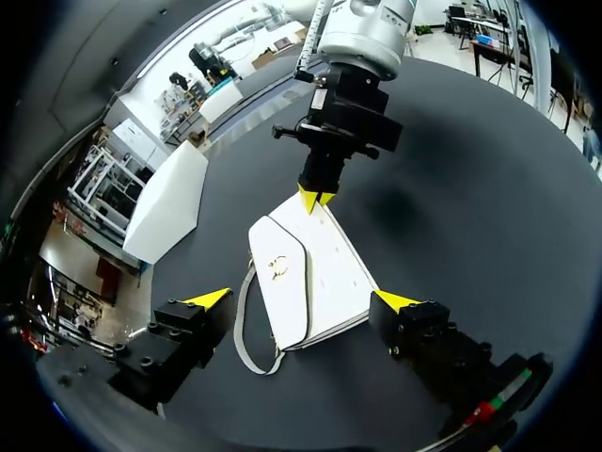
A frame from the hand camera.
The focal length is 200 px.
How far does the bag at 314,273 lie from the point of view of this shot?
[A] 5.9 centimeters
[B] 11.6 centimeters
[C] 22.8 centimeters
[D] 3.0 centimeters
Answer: [C] 22.8 centimeters
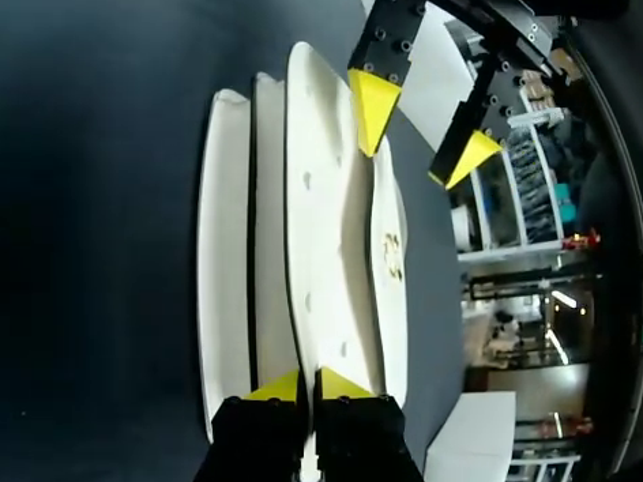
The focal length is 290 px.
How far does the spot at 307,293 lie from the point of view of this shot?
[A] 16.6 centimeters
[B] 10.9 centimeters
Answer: [B] 10.9 centimeters
